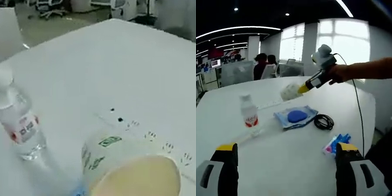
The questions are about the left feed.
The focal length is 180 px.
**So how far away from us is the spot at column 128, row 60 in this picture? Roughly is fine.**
It's roughly 60 centimeters from the lens.

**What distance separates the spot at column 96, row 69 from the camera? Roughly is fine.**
56 centimeters from the camera.

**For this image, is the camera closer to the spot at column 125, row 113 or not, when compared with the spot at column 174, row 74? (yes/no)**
yes

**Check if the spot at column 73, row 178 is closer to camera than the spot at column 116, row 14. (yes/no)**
yes

